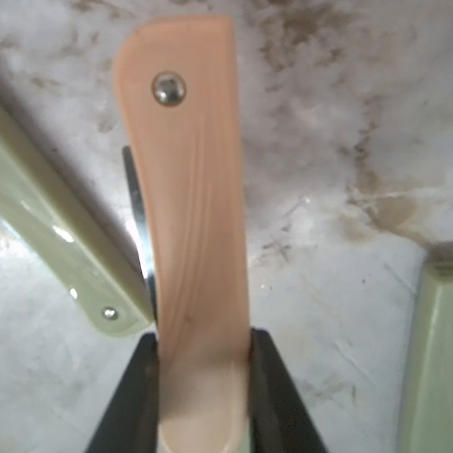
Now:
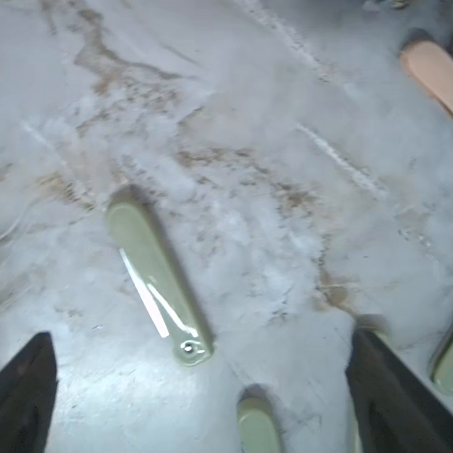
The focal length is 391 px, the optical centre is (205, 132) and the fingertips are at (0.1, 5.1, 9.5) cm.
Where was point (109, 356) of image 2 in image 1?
out of view
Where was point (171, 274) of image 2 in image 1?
[47, 200]
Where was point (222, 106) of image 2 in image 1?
out of view
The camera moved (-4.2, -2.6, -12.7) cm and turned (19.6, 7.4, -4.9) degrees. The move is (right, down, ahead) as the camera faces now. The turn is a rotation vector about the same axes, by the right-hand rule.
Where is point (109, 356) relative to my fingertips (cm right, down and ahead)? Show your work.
In image 1: out of view, so can't triangulate
Depth by eye ≈ 22.8 cm
Right of the camera ≈ -5.7 cm
Down from the camera ≈ 12.2 cm
From the fingertips = (right, down, depth) − fingertips = (-5.7, 12.2, 22.8) − (0.1, 5.1, 9.5) = (-5.8, 7.1, 13.3) cm
If I closed now, would that point be between the fingertips? no
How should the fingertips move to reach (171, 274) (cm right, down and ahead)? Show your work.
In image 1: (47, 200)
Lens distortion: small
Without the rotation = (47, 200) rotated by (-19.6, -7.4, 4.9) degrees = (-54, 344)
Shift in x = -54 − 171 = -225 px
Pixels from centre = -54 − 205 = -259 px
Depth = (focal length × move right − pixels from centre × move ahead) / shift = (391 × (-4.2) − (-259) × (-12.7)) / (-225) = (-1642.2 − 3289.3) / (-225) = -4931.5 / (-225) = 21.9 cm
Right of the camera ≈ -1.9 cm
Down from the camera ≈ 7.5 cm
From the fingertips = (right, down, depth) − fingertips = (-1.9, 7.5, 21.9) − (0.1, 5.1, 9.5) = (-2.0, 2.4, 12.4) cm
If I closed now, would that point be between the fingertips? no
